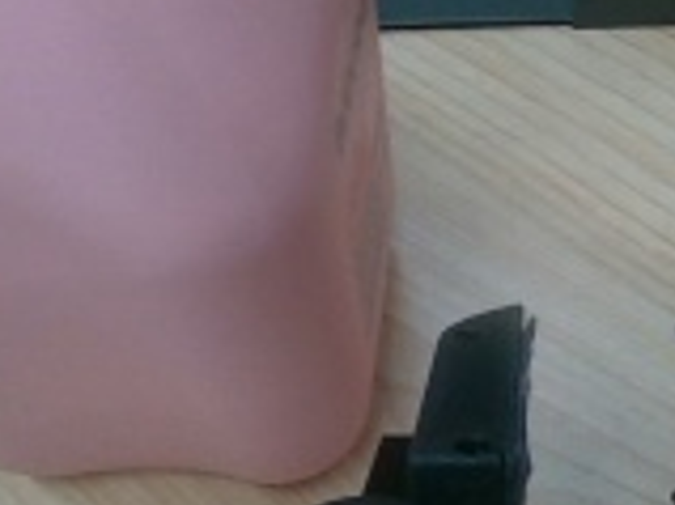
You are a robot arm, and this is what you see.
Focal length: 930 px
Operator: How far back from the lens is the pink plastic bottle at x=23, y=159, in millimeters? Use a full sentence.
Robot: From where the picture was taken, the pink plastic bottle at x=23, y=159 is about 99 millimeters away.
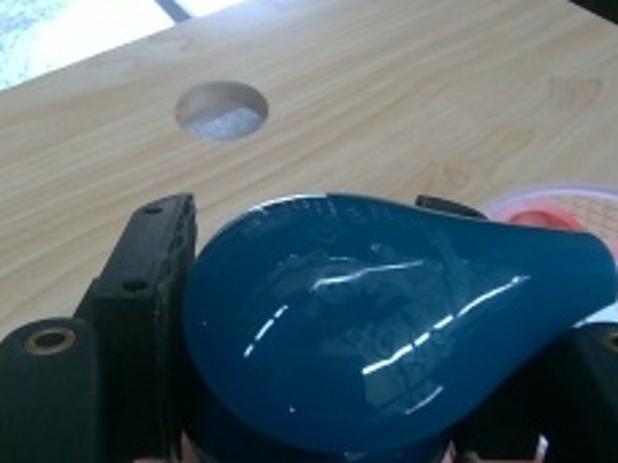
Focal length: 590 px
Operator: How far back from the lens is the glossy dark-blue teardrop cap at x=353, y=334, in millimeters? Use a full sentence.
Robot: From where the picture was taken, the glossy dark-blue teardrop cap at x=353, y=334 is about 70 millimeters away.
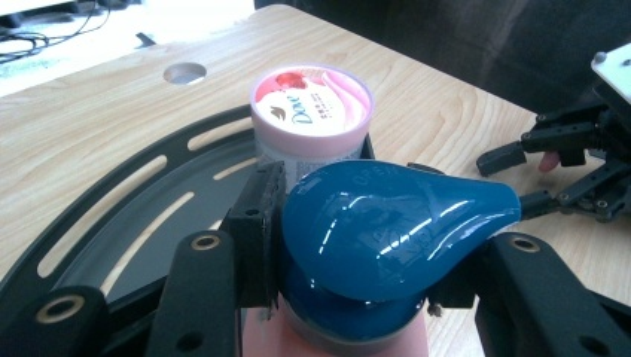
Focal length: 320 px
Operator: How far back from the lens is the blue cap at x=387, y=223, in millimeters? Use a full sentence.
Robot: From where the picture was taken, the blue cap at x=387, y=223 is about 71 millimeters away.
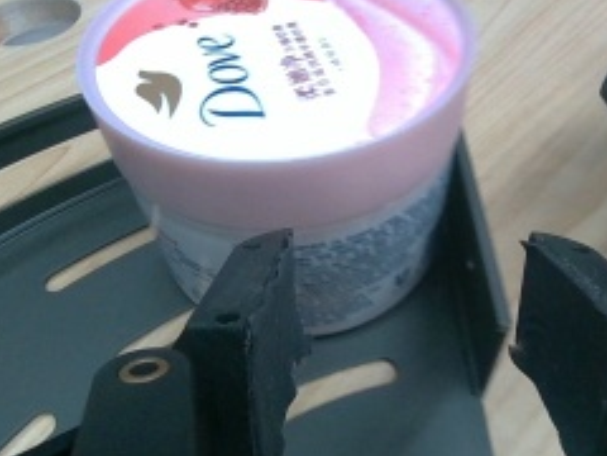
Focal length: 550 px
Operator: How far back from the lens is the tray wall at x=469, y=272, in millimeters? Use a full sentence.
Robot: From where the picture was taken, the tray wall at x=469, y=272 is about 148 millimeters away.
